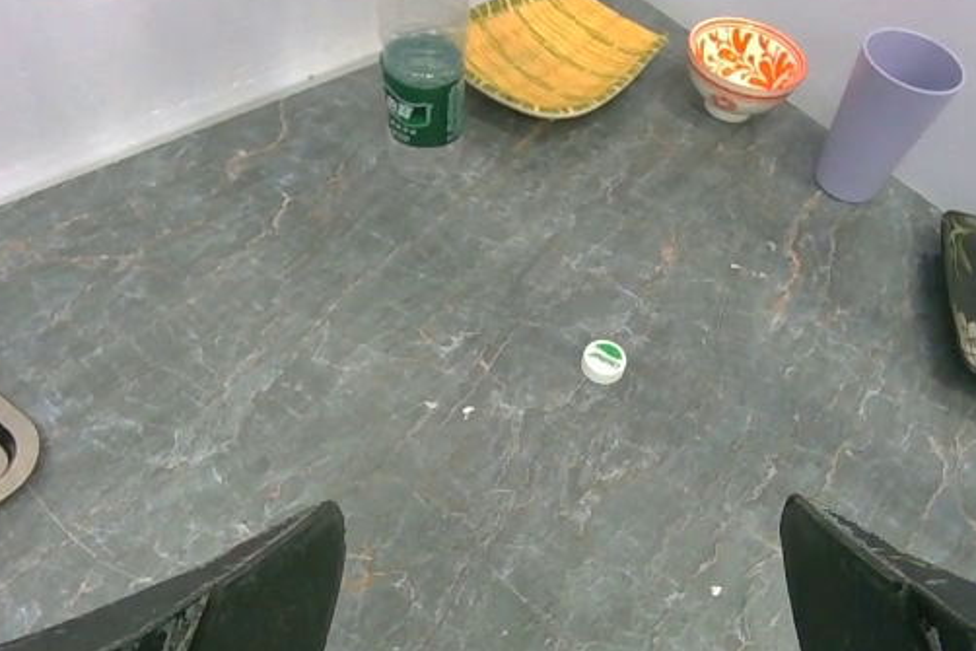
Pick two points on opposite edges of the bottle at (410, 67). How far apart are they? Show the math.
Actual size ≈ 5.9 cm
Opposite edges: (381, 69), (463, 65)
Size in the image = √((463 − 381)² + (69 − 65)²) = 82 px
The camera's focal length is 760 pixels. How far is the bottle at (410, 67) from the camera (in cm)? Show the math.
Depth = focal length × actual size ÷ size in the image = 760 × 5.9 ÷ 82 = 54.7 cm
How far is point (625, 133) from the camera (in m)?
0.709
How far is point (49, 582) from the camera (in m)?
0.423
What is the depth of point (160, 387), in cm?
49.8
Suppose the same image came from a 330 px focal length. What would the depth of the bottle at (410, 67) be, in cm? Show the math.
Depth = focal length × actual size ÷ size in the image = 330 × 5.9 ÷ 82 = 23.7 cm
